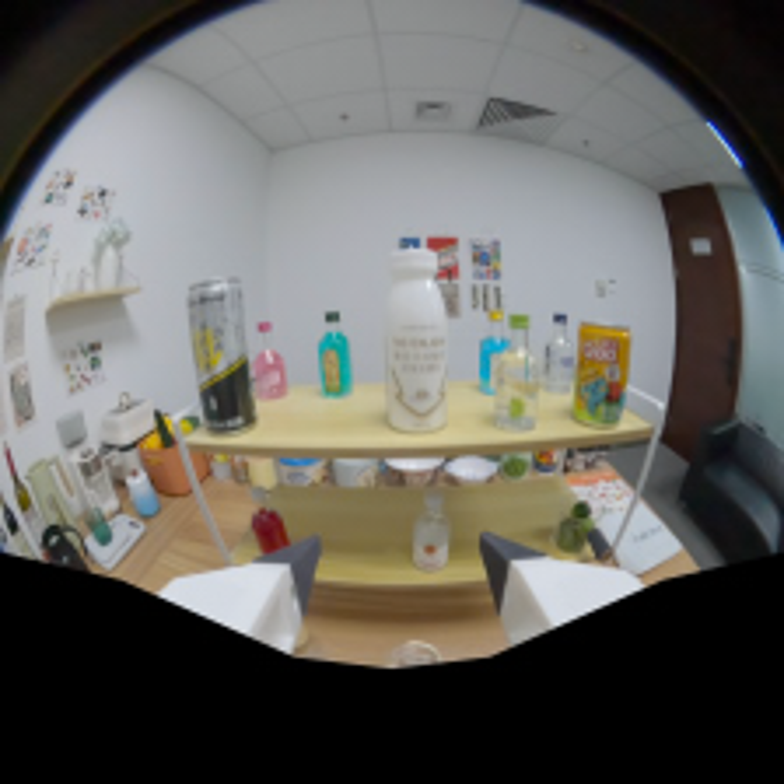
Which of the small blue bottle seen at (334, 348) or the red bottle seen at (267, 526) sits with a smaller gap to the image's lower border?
The red bottle
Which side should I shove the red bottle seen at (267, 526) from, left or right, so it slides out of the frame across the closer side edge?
Right
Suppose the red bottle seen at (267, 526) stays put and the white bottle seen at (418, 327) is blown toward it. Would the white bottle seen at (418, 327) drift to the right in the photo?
No
